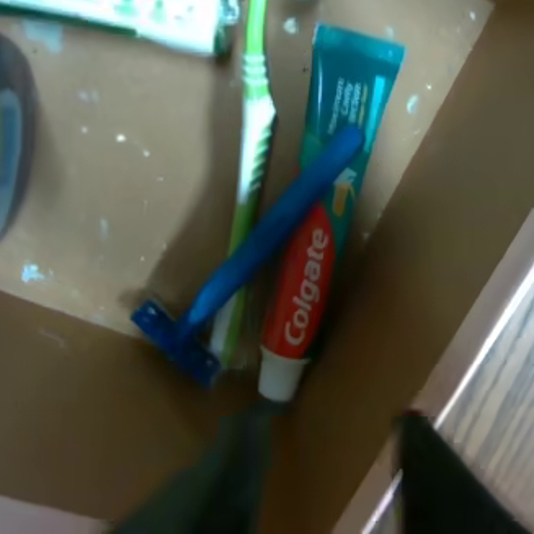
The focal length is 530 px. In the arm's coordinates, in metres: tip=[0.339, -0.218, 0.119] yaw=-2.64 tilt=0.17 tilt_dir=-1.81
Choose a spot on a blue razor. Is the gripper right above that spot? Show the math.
Blue razor: pixel (229, 291)
Where the gripper would land: (290, 240)
Gap right in the picture ≈ -0.023 m
Gap up in the picture ≈ -0.019 m
Picture right, in the arm's axes = (cos(yaw), sin(yaw)) = (cos(-2.64), sin(-2.64)) = (-0.877, -0.481)
Picture up, in the arm's axes = (-sin(yaw), cos(yaw)) = (0.481, -0.877)
Move = gap right × picture right + gap up × picture up = -0.023 × (-0.877, -0.481) + (-0.019) × (0.481, -0.877) = (0.011, 0.028) m
New position = tip + move = (0.339, -0.218) + (0.011, 0.028) = (0.350, -0.190) m
Distance to move = √(0.011² + 0.028²) = 0.030 m
Lined up (within 0.02 m)? 0.030 ≥ 0.02, so no
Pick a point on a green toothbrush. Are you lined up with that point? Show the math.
Green toothbrush: pixel (245, 128)
Where the gripper would land: (290, 240)
Gap right in the picture ≈ -0.015 m
Gap up in the picture ≈ 0.040 m
Picture right, in the arm's axes = (cos(yaw), sin(yaw)) = (cos(-2.64), sin(-2.64)) = (-0.877, -0.481)
Picture up, in the arm's axes = (-sin(yaw), cos(yaw)) = (0.481, -0.877)
Move = gap right × picture right + gap up × picture up = -0.015 × (-0.877, -0.481) + 0.040 × (0.481, -0.877) = (0.032, -0.028) m
New position = tip + move = (0.339, -0.218) + (0.032, -0.028) = (0.371, -0.246) m
Distance to move = √(0.032² + (-0.028)²) = 0.043 m
Lined up (within 0.02 m)? 0.043 ≥ 0.02, so no
